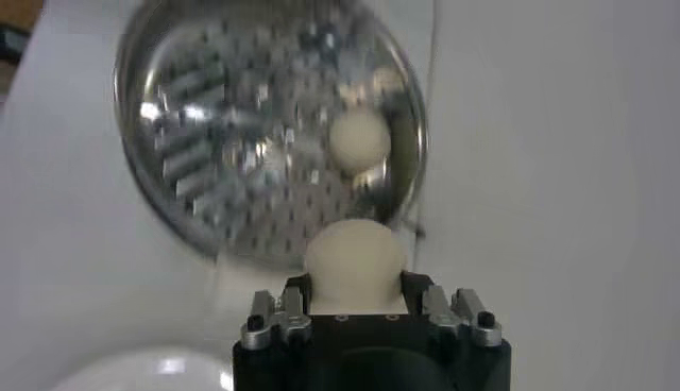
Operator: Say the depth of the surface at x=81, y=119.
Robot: approx. 43.1 centimetres
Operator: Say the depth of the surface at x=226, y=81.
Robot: approx. 36.7 centimetres
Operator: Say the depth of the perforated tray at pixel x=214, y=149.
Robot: approx. 34.9 centimetres
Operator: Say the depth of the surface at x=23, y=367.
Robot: approx. 37.0 centimetres
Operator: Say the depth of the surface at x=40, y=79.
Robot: approx. 42.1 centimetres
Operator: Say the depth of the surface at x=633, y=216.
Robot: approx. 70.5 centimetres
